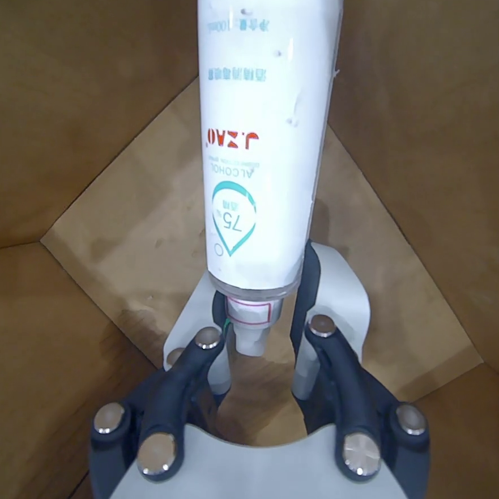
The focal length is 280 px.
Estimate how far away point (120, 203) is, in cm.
19.5
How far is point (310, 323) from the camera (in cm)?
8.5
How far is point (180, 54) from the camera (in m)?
0.142
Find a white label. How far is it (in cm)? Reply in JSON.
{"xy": [266, 33], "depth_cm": 6.2}
